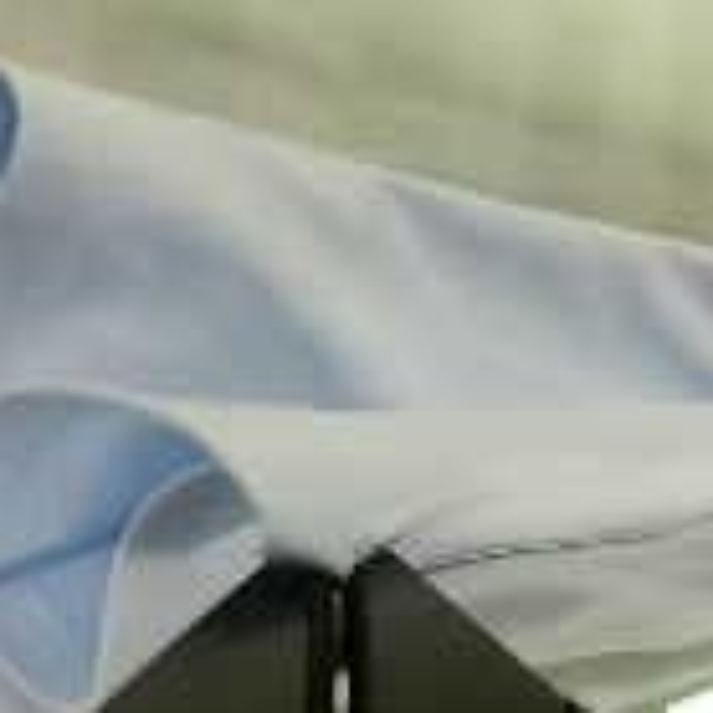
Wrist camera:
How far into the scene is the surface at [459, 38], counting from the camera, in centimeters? Approx. 35.1 centimeters
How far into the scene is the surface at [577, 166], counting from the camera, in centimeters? Approx. 39.6 centimeters
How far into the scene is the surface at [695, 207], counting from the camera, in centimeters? Approx. 45.1 centimeters
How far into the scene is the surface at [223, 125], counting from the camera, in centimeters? Approx. 27.5 centimeters
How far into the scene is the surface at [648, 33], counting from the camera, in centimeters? Approx. 42.1 centimeters
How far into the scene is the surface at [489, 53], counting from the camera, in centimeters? Approx. 36.1 centimeters
